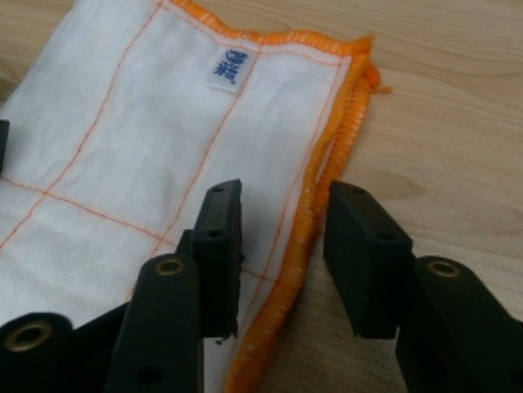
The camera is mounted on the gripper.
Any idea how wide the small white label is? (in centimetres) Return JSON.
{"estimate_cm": 1.3}
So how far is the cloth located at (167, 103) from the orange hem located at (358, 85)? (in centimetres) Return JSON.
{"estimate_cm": 7.2}
